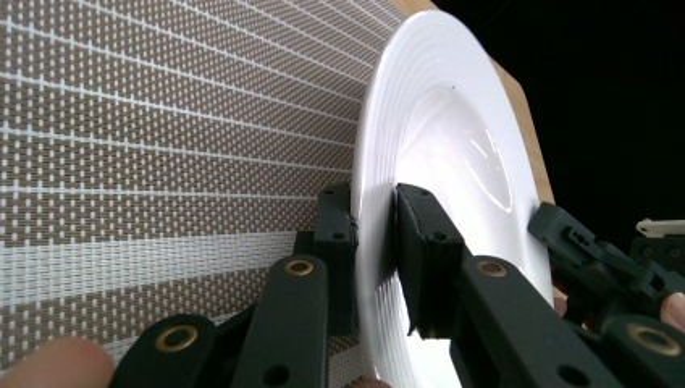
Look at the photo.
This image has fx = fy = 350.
**Question:** Which one is closer up, the plate at (451, 162) or the spot at (304, 57)?
**Answer:** spot at (304, 57)

**Question:** How far off is the spot at (306, 126) from whoever took this picture (centimetres)?
**Answer:** 14.7

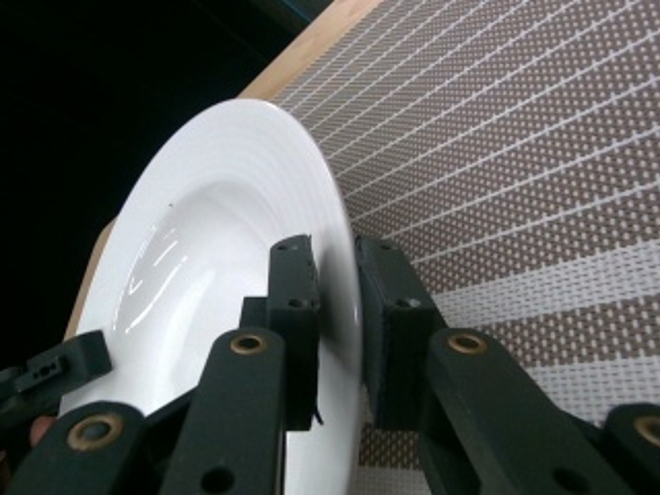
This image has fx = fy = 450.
**Question:** Which one is closer up, the spot at (632, 368) or the placemat at (559, 186)?
**Answer:** spot at (632, 368)

**Question:** How far off is the spot at (407, 450) from whoever took this picture (centimetres)?
**Answer:** 12.0

